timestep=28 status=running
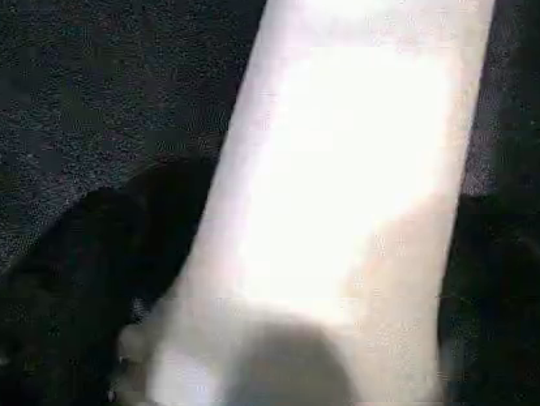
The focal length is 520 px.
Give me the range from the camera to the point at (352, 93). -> approx. 71 mm
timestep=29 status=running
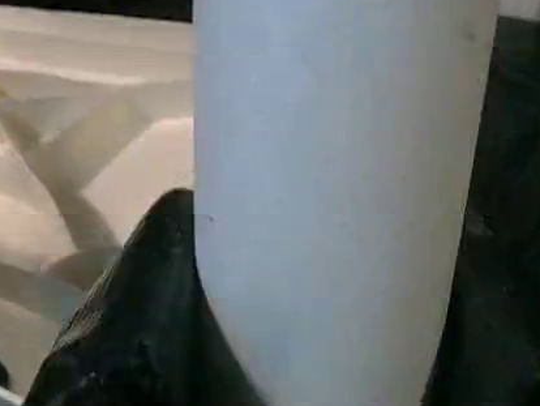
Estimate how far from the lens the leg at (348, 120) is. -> approx. 59 mm
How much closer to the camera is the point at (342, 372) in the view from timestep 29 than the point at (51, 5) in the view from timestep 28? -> 49 mm
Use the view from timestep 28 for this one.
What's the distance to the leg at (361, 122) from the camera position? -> approx. 70 mm
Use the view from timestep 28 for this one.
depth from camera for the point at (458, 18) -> approx. 74 mm
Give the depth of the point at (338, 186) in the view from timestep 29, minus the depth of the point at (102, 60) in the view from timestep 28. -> -59 mm
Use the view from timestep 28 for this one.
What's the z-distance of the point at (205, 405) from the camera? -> approx. 66 mm
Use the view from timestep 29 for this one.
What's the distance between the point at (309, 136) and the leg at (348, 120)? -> approx. 5 mm
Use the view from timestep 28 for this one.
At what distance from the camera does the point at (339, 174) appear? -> approx. 70 mm
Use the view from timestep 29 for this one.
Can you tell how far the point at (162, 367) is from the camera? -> approx. 67 mm
